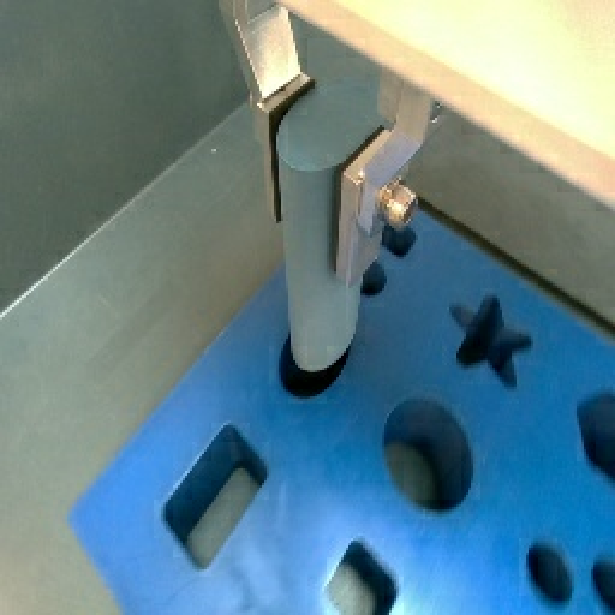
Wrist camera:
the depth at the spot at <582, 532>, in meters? 0.163
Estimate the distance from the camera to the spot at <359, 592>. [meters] 0.191
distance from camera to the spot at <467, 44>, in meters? 0.069
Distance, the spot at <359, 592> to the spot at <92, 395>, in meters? 0.185
